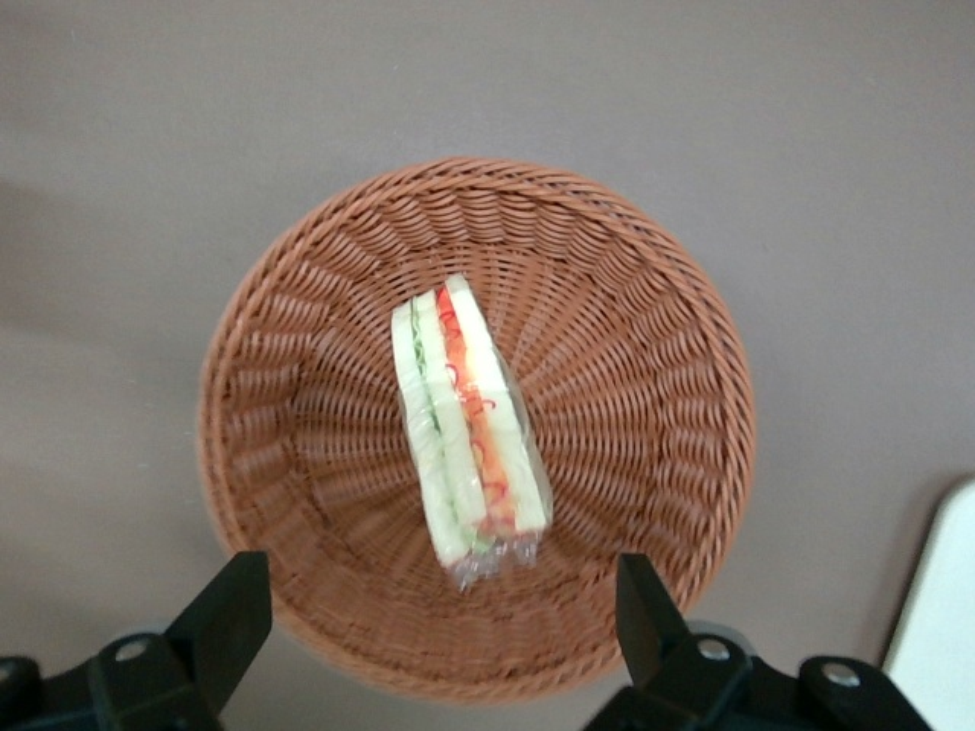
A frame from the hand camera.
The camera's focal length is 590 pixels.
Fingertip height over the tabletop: 0.200 m
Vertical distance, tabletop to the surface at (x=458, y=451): 0.103 m
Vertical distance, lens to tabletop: 0.356 m
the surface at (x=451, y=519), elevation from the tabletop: 0.109 m
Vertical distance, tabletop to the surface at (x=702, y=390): 0.044 m
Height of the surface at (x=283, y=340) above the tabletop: 0.027 m
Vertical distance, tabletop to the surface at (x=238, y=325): 0.054 m
